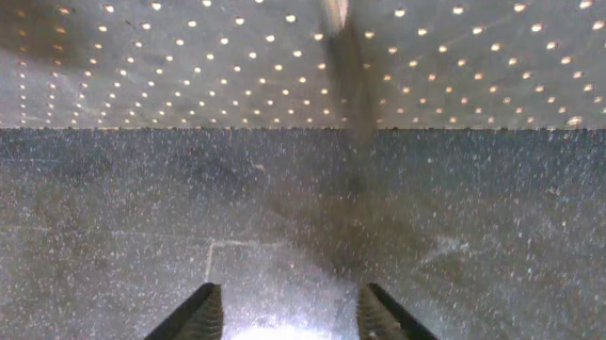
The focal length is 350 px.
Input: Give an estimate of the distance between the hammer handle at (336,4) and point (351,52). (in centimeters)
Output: about 3.4 centimeters
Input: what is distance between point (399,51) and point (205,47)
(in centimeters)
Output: about 10.9 centimeters
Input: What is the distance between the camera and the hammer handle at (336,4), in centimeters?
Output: about 16.8 centimeters
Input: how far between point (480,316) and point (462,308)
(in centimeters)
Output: about 1.2 centimeters
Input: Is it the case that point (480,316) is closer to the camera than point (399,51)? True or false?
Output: false
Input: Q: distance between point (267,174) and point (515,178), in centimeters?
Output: about 18.0 centimeters
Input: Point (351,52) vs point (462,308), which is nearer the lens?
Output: point (351,52)
